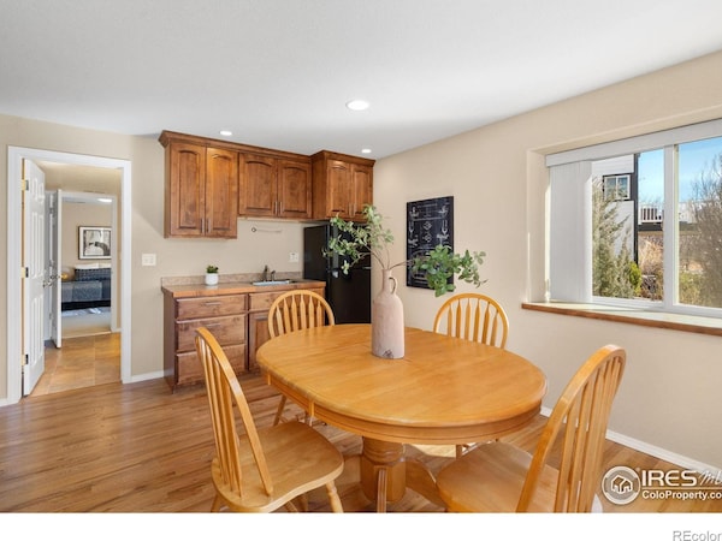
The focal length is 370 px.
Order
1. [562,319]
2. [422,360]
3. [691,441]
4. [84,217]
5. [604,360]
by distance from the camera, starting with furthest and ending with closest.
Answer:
[84,217] → [562,319] → [691,441] → [422,360] → [604,360]

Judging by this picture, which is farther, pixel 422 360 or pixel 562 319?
pixel 562 319

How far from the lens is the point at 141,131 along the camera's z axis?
3.26 metres

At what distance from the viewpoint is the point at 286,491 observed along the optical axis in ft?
4.03

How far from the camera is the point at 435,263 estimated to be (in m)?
1.58

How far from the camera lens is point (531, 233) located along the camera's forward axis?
2852mm

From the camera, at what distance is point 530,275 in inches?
112

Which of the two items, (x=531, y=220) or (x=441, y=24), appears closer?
(x=441, y=24)

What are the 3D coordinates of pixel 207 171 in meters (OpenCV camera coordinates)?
(-1.42, -0.92, 3.46)

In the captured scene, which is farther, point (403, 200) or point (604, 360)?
point (403, 200)

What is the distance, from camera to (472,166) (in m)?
3.23

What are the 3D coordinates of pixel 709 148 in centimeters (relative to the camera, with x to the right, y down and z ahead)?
(207, -72, 218)

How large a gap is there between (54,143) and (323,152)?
7.43 feet

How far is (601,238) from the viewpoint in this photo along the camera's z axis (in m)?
2.72

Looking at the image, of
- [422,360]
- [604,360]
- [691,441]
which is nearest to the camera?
[604,360]

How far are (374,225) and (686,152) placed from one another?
2.08m

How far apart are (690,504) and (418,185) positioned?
9.81 feet

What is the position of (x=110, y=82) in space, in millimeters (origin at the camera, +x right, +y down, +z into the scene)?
(-1557, -1170, 2324)

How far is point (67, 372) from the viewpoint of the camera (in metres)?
3.69

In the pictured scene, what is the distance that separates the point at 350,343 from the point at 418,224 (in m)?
2.15

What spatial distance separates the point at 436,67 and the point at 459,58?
0.15 meters

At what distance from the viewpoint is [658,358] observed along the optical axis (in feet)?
7.14

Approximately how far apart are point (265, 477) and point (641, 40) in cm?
257
